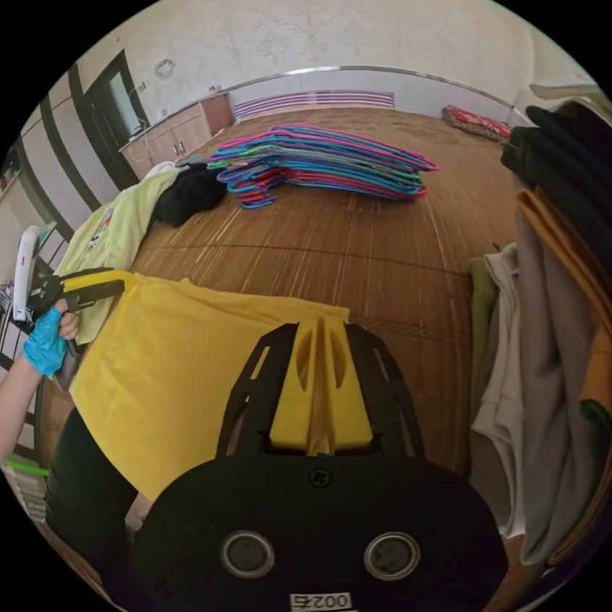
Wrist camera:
Input: Please tell me whether the point at (179, 315) or the point at (248, 175) is farther from the camera.
[A] the point at (248, 175)
[B] the point at (179, 315)
Output: A
Input: Are the camera and the point at (161, 391) separated by more than 0.4m?
[A] Yes
[B] No
Output: B
Input: How far back from the lens is the point at (248, 331)?
[A] 0.13m
[B] 0.23m
[C] 0.07m
Output: B
Input: the depth at the point at (193, 223)?
[A] 0.26m
[B] 0.15m
[C] 0.79m
[D] 0.45m
Output: D
Input: Camera-to-point at (461, 348) range?
[A] 0.40m
[B] 0.21m
Output: B
Input: Depth estimate for the point at (404, 364), please.
[A] 0.46m
[B] 0.21m
Output: B
